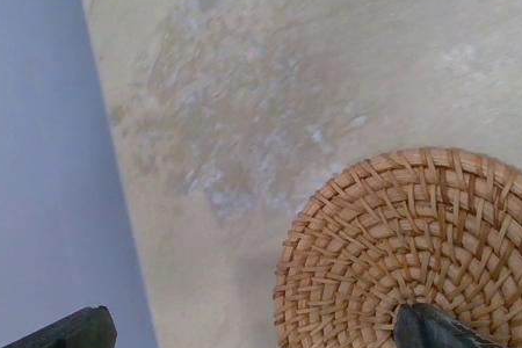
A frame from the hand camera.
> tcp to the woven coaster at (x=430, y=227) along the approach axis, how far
1.9 centimeters.
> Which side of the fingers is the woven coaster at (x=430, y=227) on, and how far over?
Should be 5.1 centimeters right.
